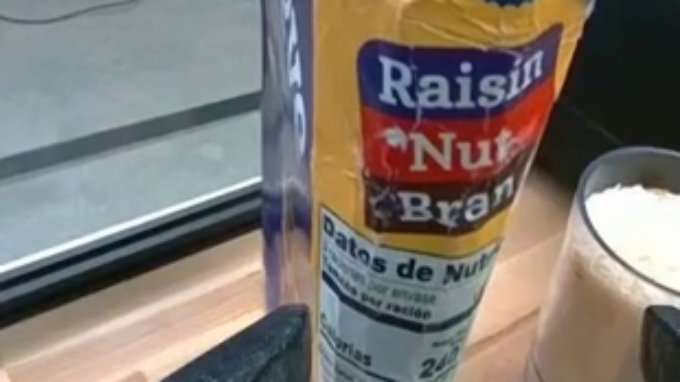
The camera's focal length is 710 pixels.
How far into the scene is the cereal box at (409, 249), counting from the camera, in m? 0.102 m.
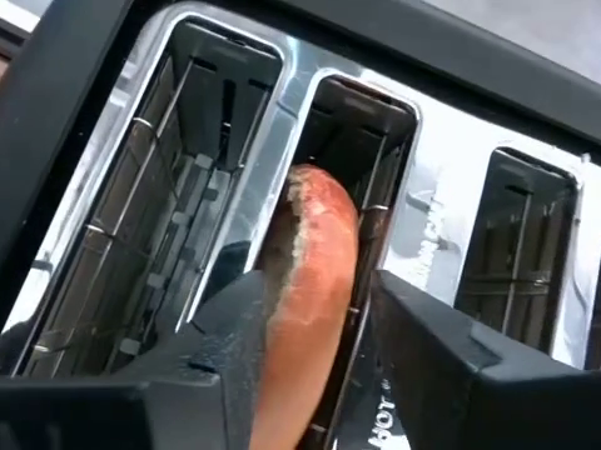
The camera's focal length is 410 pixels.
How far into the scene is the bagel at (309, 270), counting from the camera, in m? 0.106 m.
